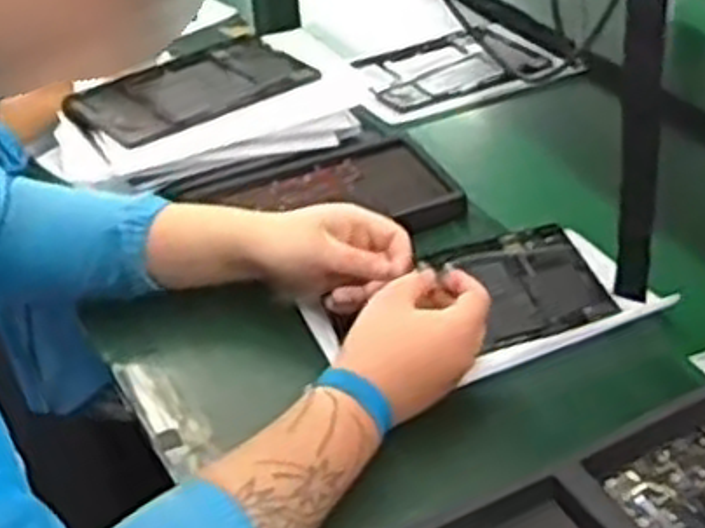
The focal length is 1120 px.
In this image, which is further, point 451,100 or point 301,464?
point 451,100

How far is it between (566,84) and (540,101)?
0.038 m

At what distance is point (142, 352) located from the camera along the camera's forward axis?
972mm

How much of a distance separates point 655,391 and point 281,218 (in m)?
0.334

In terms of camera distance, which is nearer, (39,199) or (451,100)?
(39,199)

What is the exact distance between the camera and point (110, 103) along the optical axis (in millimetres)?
1202

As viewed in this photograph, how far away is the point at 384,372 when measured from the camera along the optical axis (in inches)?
31.16

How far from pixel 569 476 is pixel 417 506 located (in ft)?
0.437

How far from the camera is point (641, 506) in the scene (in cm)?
73.3

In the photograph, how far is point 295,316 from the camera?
984 mm

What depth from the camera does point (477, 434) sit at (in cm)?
83.9

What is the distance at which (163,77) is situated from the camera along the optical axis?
126.0cm

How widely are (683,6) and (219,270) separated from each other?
37.97 inches

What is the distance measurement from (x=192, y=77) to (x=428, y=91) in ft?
0.902

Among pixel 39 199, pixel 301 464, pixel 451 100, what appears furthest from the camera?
pixel 451 100

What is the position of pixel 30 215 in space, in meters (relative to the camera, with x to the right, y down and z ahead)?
(-0.277, -0.041, 1.005)

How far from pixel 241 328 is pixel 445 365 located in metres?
0.244

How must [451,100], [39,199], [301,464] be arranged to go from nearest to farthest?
1. [301,464]
2. [39,199]
3. [451,100]

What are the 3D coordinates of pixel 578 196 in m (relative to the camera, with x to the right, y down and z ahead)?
(0.245, -0.073, 1.194)

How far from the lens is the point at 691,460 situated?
0.757m

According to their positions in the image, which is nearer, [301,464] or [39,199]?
[301,464]

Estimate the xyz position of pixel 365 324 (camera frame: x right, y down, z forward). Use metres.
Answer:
(0.011, 0.046, 0.824)

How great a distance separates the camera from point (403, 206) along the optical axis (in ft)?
3.582
